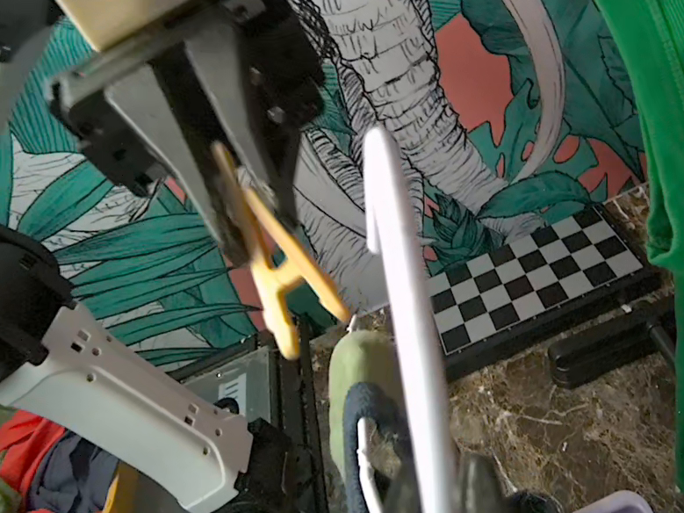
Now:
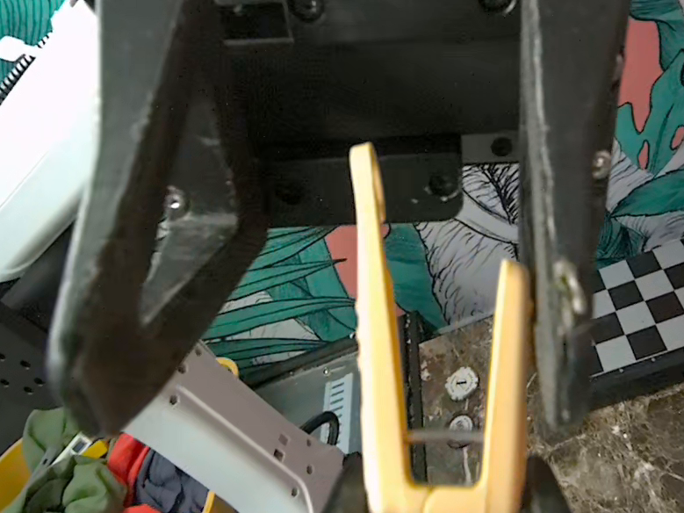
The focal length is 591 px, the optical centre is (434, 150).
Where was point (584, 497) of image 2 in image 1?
[456, 445]
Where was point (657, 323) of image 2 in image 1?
[512, 300]
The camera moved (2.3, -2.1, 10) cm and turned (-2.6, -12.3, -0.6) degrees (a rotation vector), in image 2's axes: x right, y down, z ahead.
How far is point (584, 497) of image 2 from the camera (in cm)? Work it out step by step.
Same point in image 1: (456, 445)
Lens distortion: small, but non-square pixels can throw off triangulation
Depth by eye ~ 52.1 cm
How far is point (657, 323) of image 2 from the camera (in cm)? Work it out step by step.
Same point in image 1: (512, 300)
Lens distortion: small, but non-square pixels can throw off triangulation
Depth by eye ~ 59.1 cm
